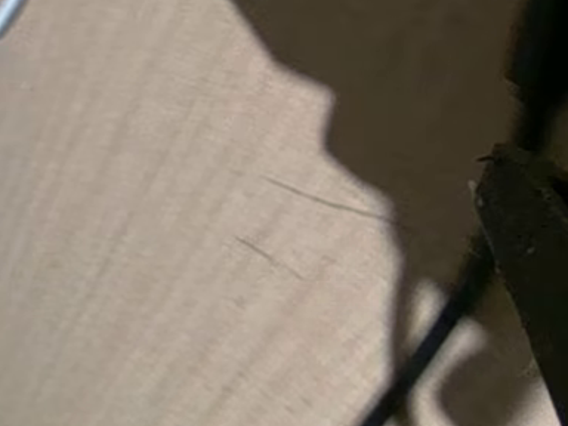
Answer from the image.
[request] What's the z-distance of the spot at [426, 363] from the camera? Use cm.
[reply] 22 cm
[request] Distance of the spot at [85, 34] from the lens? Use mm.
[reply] 273 mm
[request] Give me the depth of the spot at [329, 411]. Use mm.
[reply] 243 mm
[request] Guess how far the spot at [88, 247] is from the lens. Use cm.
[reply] 30 cm
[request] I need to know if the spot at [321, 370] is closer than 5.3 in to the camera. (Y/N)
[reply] N
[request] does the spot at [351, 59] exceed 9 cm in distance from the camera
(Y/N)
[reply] Y
